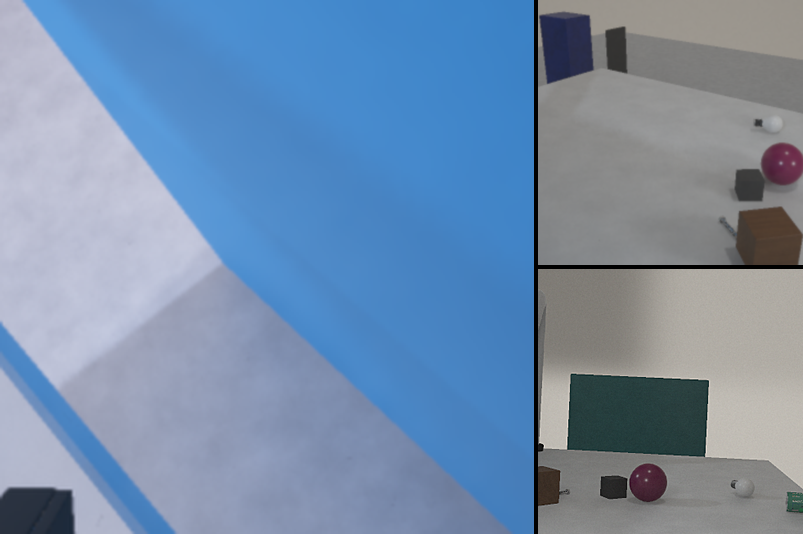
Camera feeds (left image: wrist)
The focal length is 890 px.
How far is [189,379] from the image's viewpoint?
1.22 m

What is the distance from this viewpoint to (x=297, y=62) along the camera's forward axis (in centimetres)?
33.0

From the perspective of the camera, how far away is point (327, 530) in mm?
1081

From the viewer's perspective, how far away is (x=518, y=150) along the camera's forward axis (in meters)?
0.24

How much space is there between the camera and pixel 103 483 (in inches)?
7.96

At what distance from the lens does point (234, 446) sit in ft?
3.81

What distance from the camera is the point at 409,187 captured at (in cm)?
33.8
